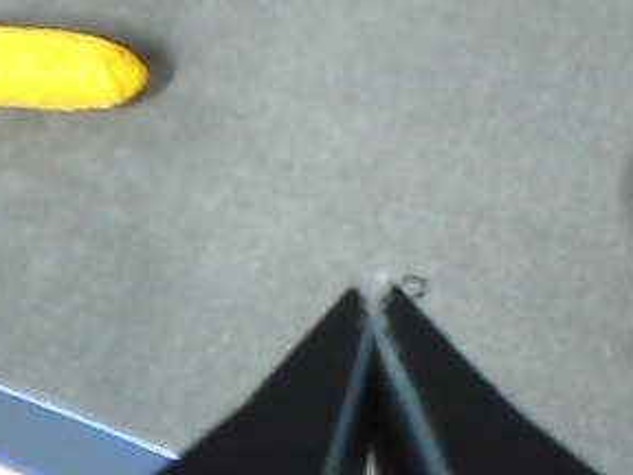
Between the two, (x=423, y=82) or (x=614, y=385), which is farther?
(x=423, y=82)

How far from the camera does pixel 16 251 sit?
522 mm

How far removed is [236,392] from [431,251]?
0.360 ft

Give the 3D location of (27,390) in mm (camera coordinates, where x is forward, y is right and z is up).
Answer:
(502, -139, -72)

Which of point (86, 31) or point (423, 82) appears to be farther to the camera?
point (86, 31)

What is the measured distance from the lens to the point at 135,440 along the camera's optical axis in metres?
0.478

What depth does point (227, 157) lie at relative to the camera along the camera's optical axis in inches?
19.39

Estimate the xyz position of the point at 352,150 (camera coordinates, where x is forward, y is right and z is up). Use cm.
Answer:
(47.0, 1.7, 4.1)

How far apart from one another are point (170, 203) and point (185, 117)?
45 millimetres

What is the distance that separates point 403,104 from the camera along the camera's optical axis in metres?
0.466

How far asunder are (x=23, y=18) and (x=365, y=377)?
0.496m

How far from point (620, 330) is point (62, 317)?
0.267 metres

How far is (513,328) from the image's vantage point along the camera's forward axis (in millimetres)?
425

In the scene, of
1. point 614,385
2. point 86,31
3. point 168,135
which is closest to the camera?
point 614,385

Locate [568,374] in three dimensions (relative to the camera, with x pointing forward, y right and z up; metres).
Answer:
(0.413, 0.104, -0.056)

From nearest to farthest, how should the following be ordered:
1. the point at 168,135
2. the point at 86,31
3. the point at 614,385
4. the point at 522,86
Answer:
the point at 614,385
the point at 522,86
the point at 168,135
the point at 86,31

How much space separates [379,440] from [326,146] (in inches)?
14.27

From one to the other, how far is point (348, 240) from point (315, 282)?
2.4cm

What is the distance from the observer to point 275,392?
0.102m

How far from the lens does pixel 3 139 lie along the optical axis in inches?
21.34

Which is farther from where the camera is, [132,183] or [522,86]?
[132,183]

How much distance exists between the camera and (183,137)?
19.85 inches

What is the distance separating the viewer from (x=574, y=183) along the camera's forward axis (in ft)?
1.407
